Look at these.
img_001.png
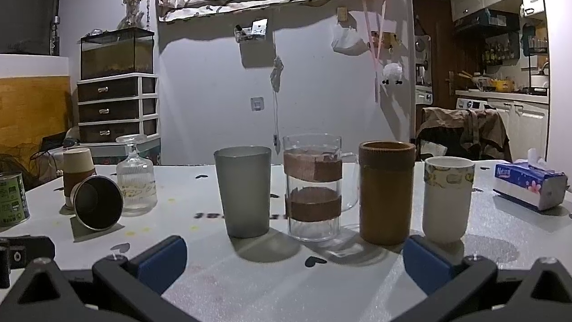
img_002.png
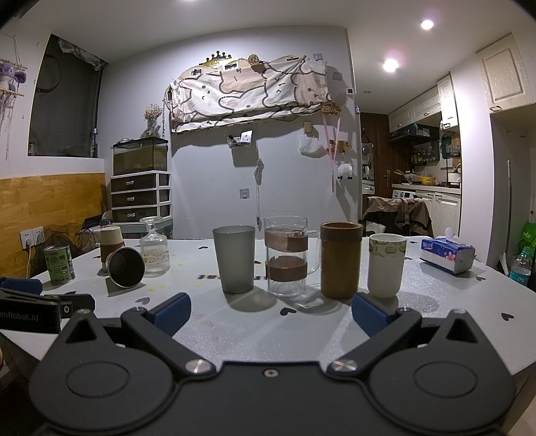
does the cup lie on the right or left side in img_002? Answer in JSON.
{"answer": "right"}

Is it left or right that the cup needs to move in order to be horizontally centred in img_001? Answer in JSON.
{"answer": "left"}

